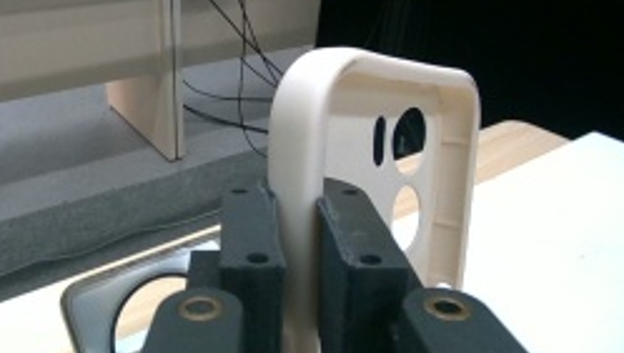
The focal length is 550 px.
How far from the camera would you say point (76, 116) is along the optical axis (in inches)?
81.64

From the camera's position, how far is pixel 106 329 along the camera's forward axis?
0.204m

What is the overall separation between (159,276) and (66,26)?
4.641 ft

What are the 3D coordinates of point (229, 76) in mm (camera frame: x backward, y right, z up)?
(-2396, -370, 444)

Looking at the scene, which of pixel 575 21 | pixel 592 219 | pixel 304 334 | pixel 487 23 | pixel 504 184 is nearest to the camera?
pixel 304 334

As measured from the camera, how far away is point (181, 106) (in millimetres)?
1781

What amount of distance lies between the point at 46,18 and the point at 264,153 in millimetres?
844

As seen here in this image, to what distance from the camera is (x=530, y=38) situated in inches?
50.04

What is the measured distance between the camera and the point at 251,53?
1.798 meters

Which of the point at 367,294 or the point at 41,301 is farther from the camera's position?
the point at 41,301

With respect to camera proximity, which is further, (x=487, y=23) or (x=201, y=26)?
(x=201, y=26)

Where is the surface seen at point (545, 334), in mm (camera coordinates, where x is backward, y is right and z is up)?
(-387, 156, -107)

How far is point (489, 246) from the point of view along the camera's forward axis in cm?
46.8

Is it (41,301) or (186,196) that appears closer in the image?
(41,301)

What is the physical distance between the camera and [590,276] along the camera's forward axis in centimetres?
44.7

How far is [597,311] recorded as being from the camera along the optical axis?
0.413 metres

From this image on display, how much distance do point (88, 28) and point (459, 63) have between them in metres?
1.001

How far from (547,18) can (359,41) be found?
1.665 ft

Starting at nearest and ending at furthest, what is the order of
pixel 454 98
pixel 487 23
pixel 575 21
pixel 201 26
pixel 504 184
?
pixel 454 98 < pixel 504 184 < pixel 575 21 < pixel 487 23 < pixel 201 26

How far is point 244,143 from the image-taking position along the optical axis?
6.519 feet

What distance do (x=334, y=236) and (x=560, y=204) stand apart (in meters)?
0.500

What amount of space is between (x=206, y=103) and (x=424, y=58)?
1021mm

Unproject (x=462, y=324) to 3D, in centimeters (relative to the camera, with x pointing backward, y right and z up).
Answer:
(-7.1, 1.9, -1.9)
